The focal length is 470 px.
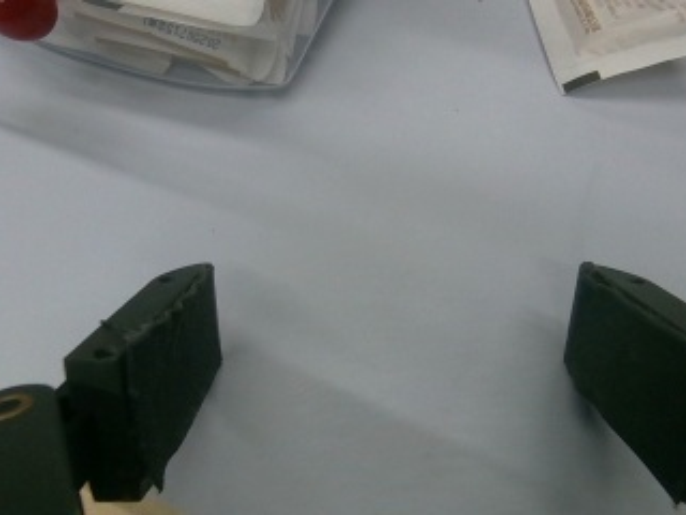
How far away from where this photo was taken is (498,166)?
0.128 metres

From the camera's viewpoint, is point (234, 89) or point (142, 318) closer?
point (142, 318)

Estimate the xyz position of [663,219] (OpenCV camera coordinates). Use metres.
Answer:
(0.084, -0.010, 0.120)

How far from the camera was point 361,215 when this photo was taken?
0.121 m

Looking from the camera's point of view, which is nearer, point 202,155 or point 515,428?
point 515,428

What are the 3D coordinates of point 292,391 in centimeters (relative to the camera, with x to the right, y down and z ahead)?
(-1.1, 2.9, 10.1)

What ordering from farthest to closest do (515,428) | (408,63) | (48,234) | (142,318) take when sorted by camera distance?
(408,63), (48,234), (515,428), (142,318)

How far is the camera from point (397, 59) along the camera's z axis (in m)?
0.147

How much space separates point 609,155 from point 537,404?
0.075m

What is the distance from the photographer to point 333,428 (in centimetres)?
9.8

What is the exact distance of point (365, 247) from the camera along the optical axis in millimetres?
117

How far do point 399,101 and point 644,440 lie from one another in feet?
0.346

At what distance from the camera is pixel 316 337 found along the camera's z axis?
10.7 cm

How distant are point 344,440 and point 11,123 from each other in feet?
0.428

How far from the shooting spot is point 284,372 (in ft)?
0.339

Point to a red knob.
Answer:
(11, 13)

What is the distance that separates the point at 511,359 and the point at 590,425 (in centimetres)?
2.0

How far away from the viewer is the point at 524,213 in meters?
0.121
